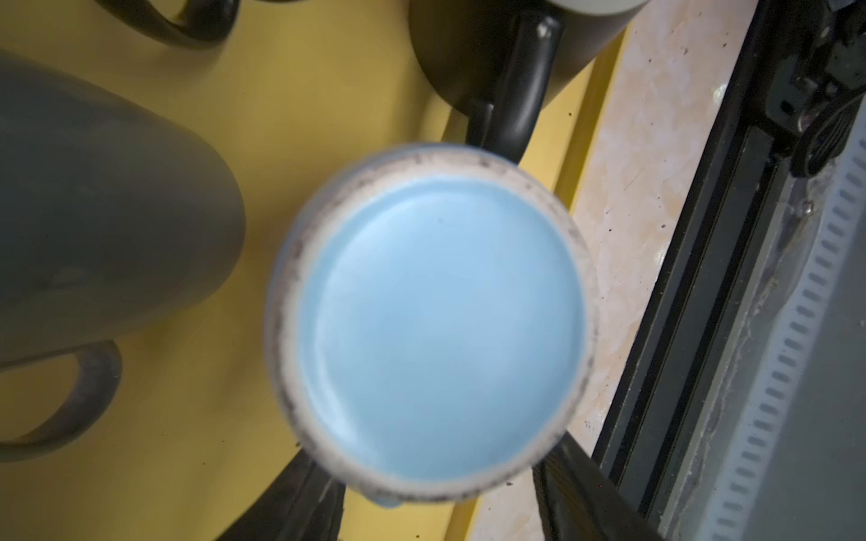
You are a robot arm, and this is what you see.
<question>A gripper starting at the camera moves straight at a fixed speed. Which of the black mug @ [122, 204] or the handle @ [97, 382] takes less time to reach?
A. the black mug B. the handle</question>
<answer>A</answer>
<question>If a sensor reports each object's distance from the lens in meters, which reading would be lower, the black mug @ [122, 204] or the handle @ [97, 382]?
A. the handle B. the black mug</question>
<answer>B</answer>
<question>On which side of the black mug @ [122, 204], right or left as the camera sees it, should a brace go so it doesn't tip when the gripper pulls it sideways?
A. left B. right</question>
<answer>B</answer>
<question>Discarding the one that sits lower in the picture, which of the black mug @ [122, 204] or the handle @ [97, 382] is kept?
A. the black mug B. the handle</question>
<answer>A</answer>
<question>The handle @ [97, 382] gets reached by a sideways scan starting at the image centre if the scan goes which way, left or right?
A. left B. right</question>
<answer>A</answer>
